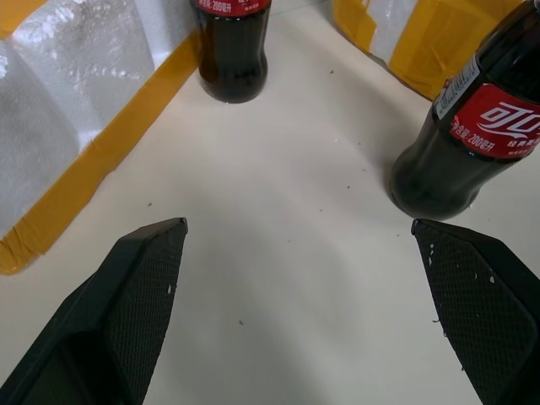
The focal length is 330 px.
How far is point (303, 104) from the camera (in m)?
0.267
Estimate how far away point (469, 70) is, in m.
0.155
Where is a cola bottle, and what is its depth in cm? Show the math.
Position in the image: (233, 65)
Edge pixels: (200, 51), (263, 51)
Size in pixels = 263 − 200 = 63 px
Actual size ≈ 4.6 cm
Distance = focal length × actual size / size in pixels = 330 × 4.6 / 63 = 24.1 cm
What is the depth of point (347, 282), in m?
0.200
